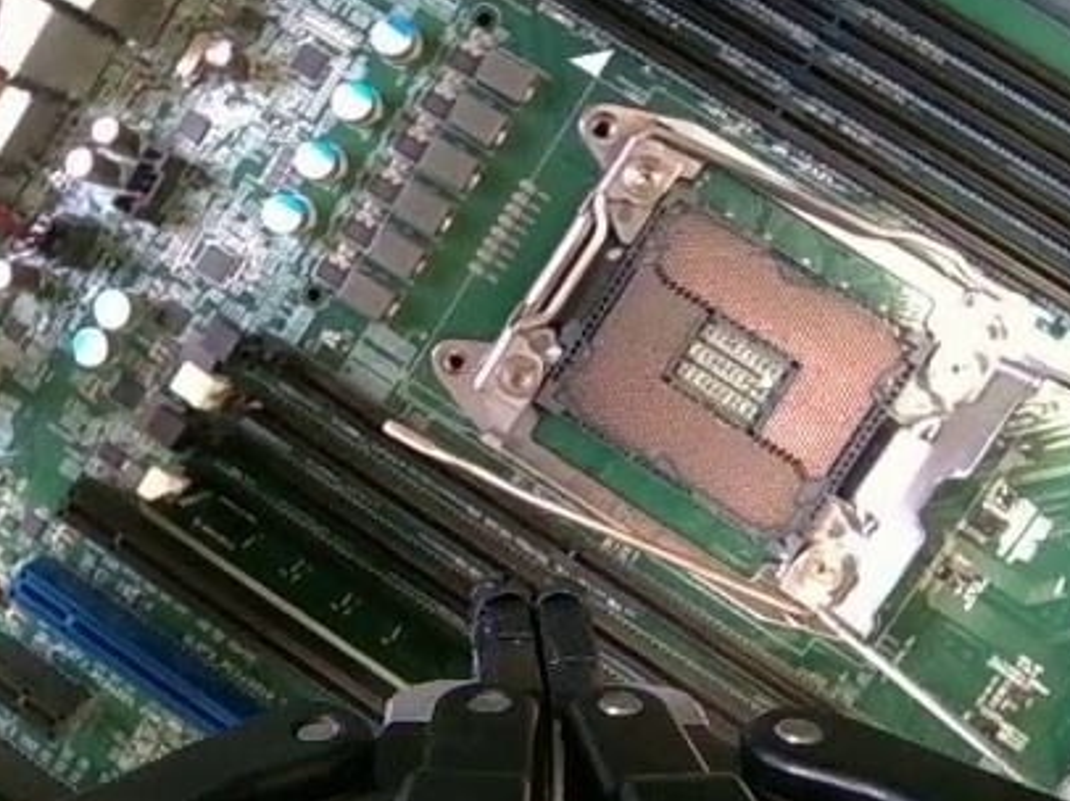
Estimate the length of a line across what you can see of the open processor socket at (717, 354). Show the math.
Real size ≈ 8.5 cm
Endpoints: (547, 269), (955, 473)
Size in the image = √((955 − 547)² + (473 − 269)²) = 456 px
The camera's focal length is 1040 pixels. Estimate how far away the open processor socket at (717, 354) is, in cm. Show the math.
Distance from the camera = focal length × real size / size in the image = 1040 × 8.5 / 456 = 19.4 cm
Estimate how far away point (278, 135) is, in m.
0.216
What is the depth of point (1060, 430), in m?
0.199
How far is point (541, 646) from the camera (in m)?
0.137
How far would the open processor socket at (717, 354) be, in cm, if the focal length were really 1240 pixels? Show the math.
Distance from the camera = focal length × real size / size in the image = 1240 × 8.5 / 456 = 23.1 cm
